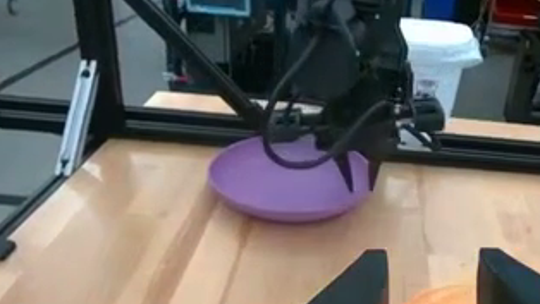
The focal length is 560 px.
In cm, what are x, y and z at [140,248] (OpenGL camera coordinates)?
(-11.6, -9.0, -54.0)

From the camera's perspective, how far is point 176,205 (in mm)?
607

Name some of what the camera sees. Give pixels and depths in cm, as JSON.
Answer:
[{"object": "purple plate", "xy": [274, 186], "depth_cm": 63.3}]

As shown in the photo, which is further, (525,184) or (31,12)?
(31,12)

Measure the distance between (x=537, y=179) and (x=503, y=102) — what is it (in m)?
2.41

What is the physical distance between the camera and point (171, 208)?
600 mm

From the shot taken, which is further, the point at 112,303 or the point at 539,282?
the point at 112,303

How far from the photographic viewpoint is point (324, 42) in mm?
468

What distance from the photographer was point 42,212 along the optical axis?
595mm

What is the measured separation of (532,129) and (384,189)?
0.30 meters

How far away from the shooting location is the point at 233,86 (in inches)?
27.78

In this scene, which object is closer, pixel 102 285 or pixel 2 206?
pixel 102 285

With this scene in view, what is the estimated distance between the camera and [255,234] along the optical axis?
21.95 inches

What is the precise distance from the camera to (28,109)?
78.4 cm

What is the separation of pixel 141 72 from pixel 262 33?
30.41 inches

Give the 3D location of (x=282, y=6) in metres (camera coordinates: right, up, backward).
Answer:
(0.069, 0.643, -2.498)

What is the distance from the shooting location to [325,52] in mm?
472

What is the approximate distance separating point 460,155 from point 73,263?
1.498 feet
